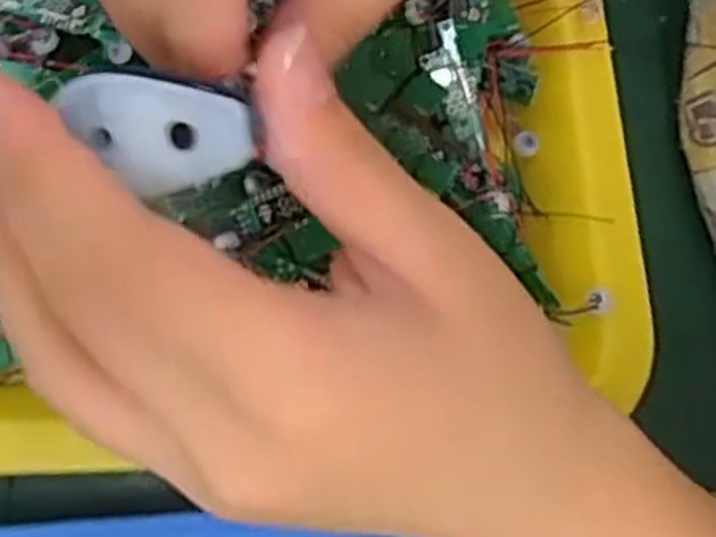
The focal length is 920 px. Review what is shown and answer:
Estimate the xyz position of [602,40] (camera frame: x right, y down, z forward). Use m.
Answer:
(0.073, -0.071, 0.294)

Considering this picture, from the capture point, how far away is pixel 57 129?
145 millimetres

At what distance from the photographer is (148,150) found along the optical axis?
0.152m

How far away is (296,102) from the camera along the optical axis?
15.8cm

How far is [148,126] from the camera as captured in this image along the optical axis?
15.1cm

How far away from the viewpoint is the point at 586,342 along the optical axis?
0.937 ft

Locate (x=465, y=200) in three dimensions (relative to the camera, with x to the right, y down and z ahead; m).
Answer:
(0.032, -0.022, 0.296)

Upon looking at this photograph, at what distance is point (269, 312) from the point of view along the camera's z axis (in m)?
0.155

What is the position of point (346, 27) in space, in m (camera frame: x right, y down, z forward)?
(-0.002, -0.048, 0.181)

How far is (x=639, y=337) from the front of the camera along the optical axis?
286 millimetres

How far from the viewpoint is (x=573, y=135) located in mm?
302

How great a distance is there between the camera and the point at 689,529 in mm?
215
